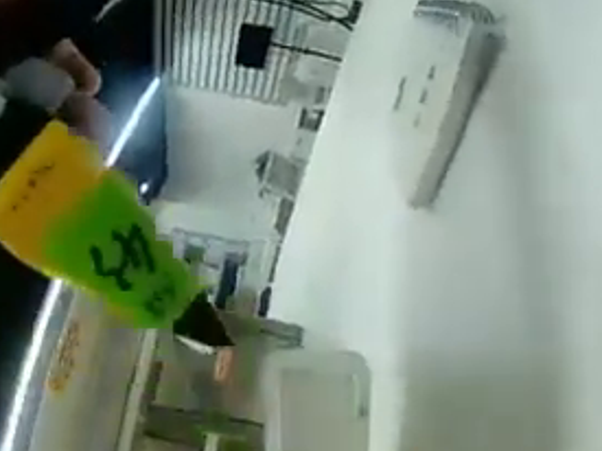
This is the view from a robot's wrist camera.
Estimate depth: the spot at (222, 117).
Roughly 5657 millimeters

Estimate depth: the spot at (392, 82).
Roughly 323 millimeters

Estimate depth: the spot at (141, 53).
Roughly 5077 millimeters

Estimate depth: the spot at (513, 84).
Roughly 137 millimeters

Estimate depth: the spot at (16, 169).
Roughly 79 millimeters

